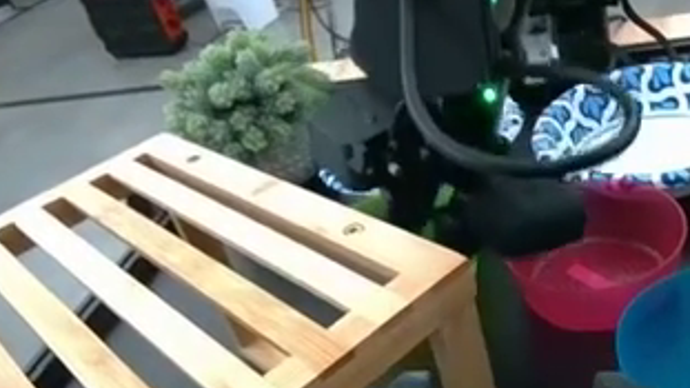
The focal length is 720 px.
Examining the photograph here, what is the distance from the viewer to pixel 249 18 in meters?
3.902

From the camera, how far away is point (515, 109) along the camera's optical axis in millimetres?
607

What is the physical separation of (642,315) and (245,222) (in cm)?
22.0

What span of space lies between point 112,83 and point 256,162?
11.893 ft

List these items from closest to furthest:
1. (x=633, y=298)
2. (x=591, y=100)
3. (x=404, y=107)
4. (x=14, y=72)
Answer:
(x=404, y=107)
(x=633, y=298)
(x=591, y=100)
(x=14, y=72)

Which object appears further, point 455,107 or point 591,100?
point 591,100

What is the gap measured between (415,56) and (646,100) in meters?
0.394

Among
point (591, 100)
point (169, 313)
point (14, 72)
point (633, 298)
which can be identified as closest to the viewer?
point (169, 313)

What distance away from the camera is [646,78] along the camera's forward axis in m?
0.634

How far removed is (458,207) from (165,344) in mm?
171

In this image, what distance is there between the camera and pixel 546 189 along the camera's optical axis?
0.363m

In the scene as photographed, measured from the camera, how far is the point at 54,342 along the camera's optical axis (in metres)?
0.286

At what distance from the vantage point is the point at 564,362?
415 mm

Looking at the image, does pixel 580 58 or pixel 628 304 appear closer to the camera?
pixel 628 304

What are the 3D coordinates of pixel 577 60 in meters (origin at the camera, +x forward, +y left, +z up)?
(0.674, -0.221, 0.126)

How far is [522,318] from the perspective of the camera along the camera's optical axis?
1.512 ft

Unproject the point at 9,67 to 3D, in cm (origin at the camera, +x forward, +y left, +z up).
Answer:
(484.8, 203.0, 75.5)

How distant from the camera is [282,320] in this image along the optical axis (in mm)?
261

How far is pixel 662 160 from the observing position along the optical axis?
1.826ft

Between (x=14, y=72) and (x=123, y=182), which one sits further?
(x=14, y=72)

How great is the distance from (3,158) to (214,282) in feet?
11.981

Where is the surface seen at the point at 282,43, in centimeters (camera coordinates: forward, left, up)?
(66.9, 5.2, 13.2)

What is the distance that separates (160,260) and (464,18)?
0.166m
